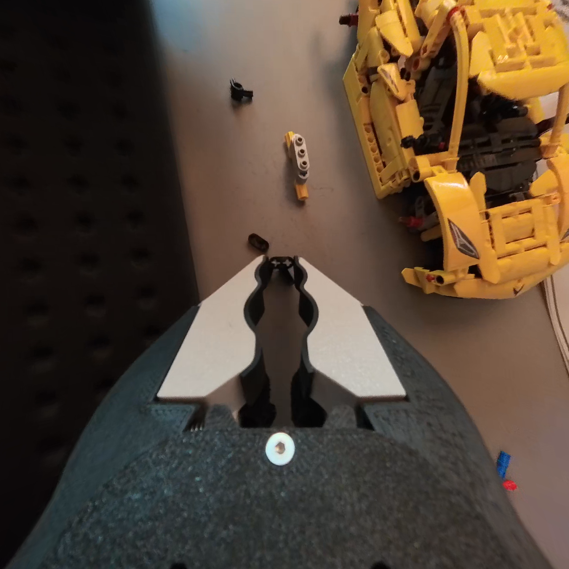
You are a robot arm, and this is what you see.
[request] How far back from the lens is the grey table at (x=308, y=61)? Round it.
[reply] 19cm
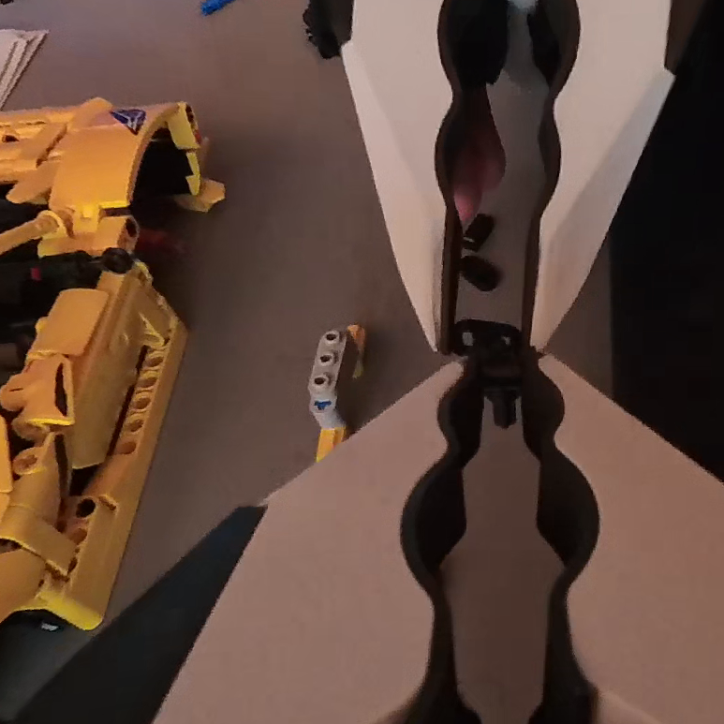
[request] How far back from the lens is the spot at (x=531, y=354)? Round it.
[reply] 14cm
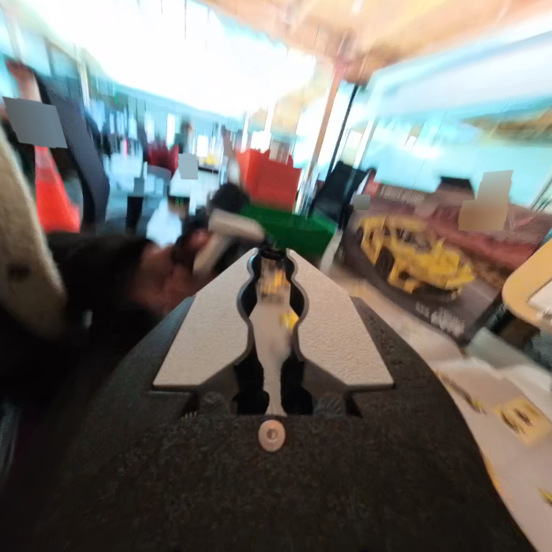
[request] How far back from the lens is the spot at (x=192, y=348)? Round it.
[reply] 7cm
